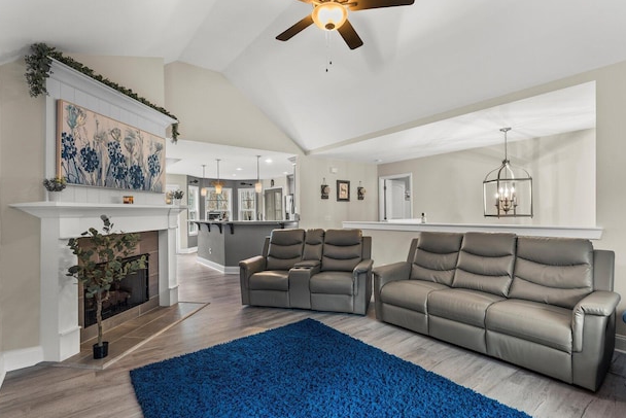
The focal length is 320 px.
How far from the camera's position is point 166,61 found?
4504 mm

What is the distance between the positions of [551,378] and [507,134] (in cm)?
393

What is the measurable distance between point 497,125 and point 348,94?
2.19 m

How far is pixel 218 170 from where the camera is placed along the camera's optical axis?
906cm

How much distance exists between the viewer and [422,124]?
448 centimetres

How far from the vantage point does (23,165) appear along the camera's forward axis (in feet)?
8.65

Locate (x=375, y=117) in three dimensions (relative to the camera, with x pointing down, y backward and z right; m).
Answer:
(-1.41, -4.89, 0.97)

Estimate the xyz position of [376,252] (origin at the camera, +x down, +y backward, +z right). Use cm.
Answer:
(76, -544, 110)

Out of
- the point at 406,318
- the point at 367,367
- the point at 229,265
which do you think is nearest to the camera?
the point at 367,367

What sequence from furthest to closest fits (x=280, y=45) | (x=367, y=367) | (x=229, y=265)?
1. (x=229, y=265)
2. (x=280, y=45)
3. (x=367, y=367)

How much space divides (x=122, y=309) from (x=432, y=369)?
3352mm

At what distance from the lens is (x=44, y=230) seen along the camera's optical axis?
2690mm

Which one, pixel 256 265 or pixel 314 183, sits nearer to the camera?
pixel 256 265

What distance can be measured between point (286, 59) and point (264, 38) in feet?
1.29

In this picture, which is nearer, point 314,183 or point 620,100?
point 620,100

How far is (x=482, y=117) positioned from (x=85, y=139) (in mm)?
4597

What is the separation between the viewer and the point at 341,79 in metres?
4.43

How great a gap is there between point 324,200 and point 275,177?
14.7ft

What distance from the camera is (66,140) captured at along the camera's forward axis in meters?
2.90

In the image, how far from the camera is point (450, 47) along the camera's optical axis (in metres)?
3.31

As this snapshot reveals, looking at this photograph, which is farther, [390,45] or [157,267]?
[157,267]

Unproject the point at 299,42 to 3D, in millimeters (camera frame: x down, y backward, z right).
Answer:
(-2129, -4046, -176)

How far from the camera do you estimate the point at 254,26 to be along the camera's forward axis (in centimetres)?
394
